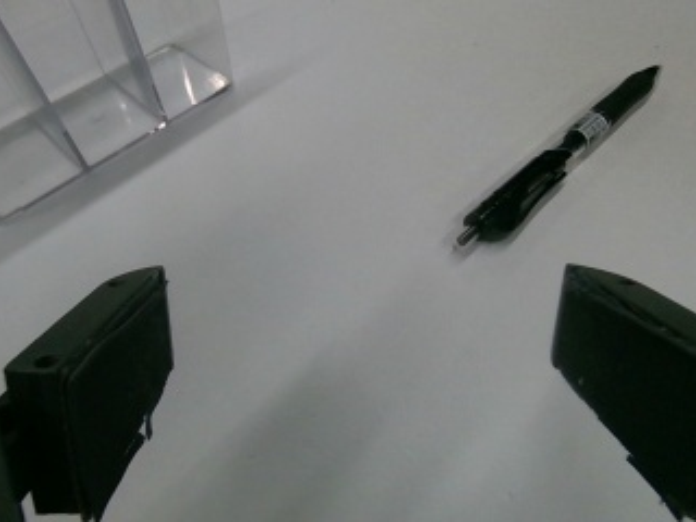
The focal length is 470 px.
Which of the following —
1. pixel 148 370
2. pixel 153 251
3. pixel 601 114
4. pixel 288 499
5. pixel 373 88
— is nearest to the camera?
pixel 148 370

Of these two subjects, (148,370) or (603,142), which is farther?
(603,142)

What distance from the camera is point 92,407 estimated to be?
0.06 metres

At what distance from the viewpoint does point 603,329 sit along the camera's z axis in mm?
84

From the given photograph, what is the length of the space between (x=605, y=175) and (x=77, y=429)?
20.8 centimetres

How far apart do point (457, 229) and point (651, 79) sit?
0.13 m

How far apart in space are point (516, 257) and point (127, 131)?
178 mm

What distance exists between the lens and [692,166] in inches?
8.09

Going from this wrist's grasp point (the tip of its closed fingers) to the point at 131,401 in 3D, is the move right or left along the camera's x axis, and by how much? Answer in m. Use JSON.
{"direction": "left", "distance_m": 0.037}

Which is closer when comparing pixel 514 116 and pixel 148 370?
pixel 148 370

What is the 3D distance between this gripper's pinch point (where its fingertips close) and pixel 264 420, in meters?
0.06

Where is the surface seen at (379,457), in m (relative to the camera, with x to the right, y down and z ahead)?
(0.009, 0.057, 0.137)

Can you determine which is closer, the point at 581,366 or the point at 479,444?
the point at 581,366

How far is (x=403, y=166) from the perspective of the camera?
0.20 metres

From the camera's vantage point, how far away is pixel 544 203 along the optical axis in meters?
0.19

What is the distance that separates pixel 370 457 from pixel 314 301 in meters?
0.06

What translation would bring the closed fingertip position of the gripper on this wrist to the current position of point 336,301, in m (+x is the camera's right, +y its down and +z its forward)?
(-0.005, 0.007, 0.052)

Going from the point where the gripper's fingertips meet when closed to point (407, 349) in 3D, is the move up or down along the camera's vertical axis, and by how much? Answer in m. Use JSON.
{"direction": "down", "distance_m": 0.021}

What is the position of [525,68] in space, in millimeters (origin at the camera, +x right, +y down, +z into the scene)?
(88, -97, 243)

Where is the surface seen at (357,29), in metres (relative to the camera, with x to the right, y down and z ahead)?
(0.005, -0.128, 0.262)

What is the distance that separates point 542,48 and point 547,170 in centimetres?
10.3

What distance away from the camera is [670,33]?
26.1 cm

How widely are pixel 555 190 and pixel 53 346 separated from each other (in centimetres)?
18.7

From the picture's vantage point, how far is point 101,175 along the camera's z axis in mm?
198

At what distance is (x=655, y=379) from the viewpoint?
0.244 ft

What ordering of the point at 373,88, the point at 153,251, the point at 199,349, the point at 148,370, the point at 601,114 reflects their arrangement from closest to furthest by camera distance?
the point at 148,370, the point at 199,349, the point at 153,251, the point at 601,114, the point at 373,88

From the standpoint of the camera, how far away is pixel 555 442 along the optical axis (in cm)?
14.1
